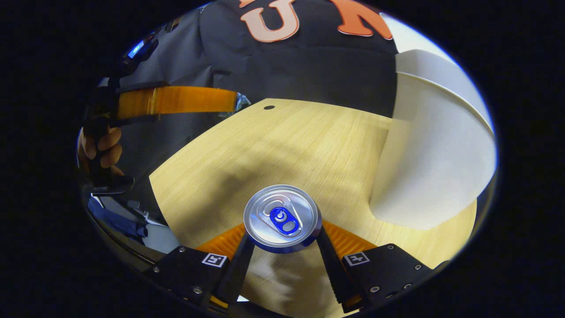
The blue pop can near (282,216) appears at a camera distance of 11 cm.
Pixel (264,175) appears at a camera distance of 31 cm.
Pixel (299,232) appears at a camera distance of 10 cm.
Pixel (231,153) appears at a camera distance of 39 cm.
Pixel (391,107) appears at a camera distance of 38 cm.
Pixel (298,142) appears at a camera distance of 38 cm.
